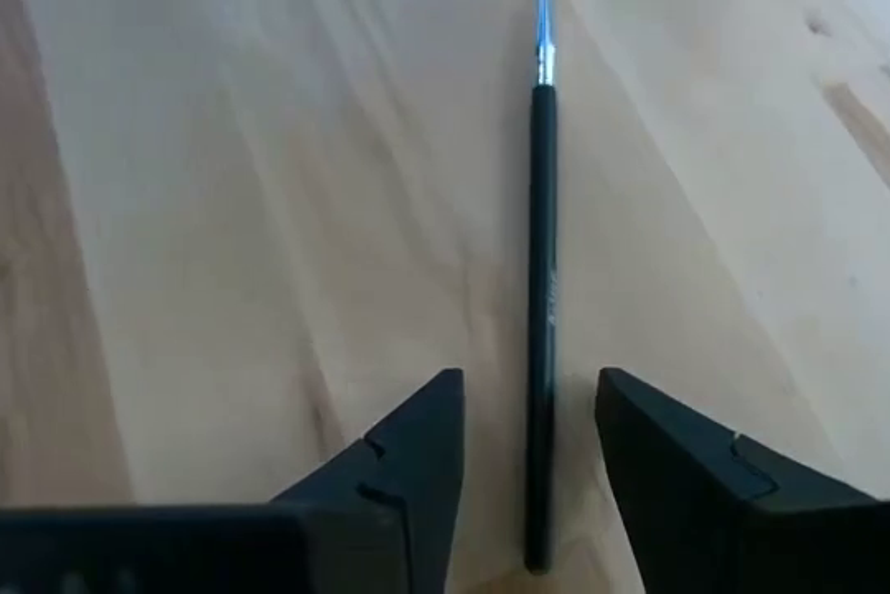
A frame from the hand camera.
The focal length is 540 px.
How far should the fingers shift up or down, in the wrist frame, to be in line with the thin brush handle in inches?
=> Move 2.2 in up.
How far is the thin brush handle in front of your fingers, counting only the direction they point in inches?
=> About 1.6 in, forward only.
